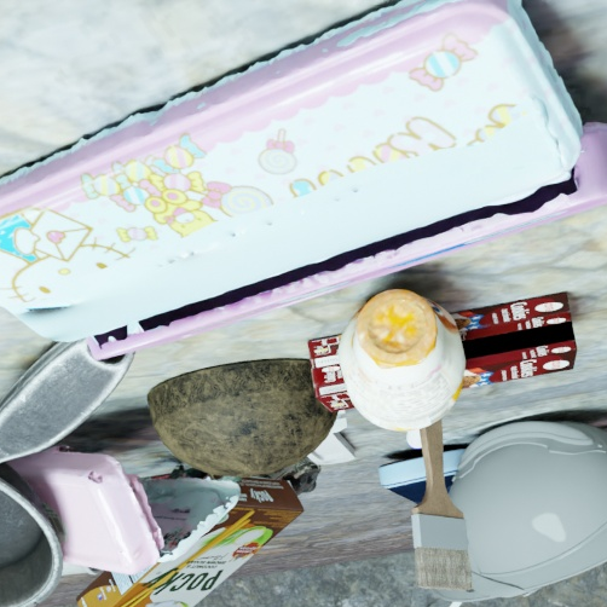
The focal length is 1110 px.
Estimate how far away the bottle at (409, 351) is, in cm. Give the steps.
Edge pixels: (399, 288), (399, 432)
Actual size ≈ 6.9 cm
Size in the image = 432 - 288 = 144 px
Distance from the camera = focal length · actual size / size in the image = 1110 · 6.9 / 144 = 53.2 cm
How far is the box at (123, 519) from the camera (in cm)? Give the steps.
Edge pixels: (9, 464), (237, 497)
Actual size ≈ 15.5 cm
Size in the image = √((237 - 9)² + (497 - 464)²) = 230 px
Distance from the camera = focal length · actual size / size in the image = 1110 · 15.5 / 230 = 74.8 cm
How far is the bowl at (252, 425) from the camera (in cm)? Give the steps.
Edge pixels: (162, 442), (335, 413)
Actual size ≈ 10.9 cm
Size in the image = √((335 - 162)² + (442 - 413)²) = 175 px
Distance from the camera = focal length · actual size / size in the image = 1110 · 10.9 / 175 = 69.1 cm
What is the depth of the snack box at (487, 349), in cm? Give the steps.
Edge pixels: (311, 377), (573, 328)
Actual size ≈ 14.8 cm
Size in the image = √((573 - 311)² + (377 - 328)²) = 267 px
Distance from the camera = focal length · actual size / size in the image = 1110 · 14.8 / 267 = 61.5 cm
